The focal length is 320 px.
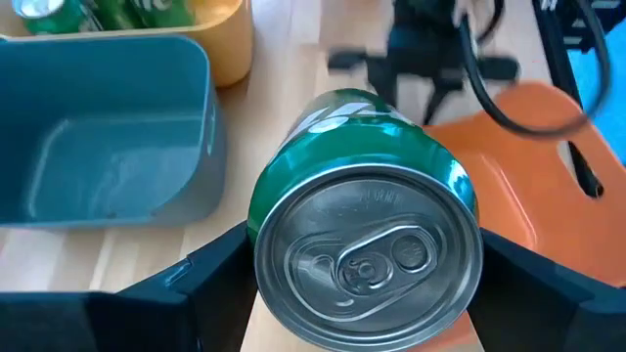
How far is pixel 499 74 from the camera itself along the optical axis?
278 mm

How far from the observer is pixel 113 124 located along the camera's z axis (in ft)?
1.371

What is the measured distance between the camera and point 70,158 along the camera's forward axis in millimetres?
400

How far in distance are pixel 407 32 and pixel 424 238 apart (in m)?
0.255

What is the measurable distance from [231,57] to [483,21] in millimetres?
384

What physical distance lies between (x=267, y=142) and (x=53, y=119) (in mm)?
281

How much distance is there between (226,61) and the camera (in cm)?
38.9

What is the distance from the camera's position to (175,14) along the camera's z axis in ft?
1.344

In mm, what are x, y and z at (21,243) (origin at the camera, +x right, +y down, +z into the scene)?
(-343, 75, 365)

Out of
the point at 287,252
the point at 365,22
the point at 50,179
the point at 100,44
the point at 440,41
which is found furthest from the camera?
the point at 365,22

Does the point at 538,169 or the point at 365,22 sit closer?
the point at 538,169

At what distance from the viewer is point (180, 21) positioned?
420 mm

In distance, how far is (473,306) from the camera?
0.086 meters

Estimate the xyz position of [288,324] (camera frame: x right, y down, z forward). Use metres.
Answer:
(-0.007, 0.037, 0.081)

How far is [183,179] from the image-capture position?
388mm

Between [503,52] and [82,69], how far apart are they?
0.549 meters

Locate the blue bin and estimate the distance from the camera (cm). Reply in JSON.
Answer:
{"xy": [98, 137], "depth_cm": 41.1}

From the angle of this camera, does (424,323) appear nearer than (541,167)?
Yes
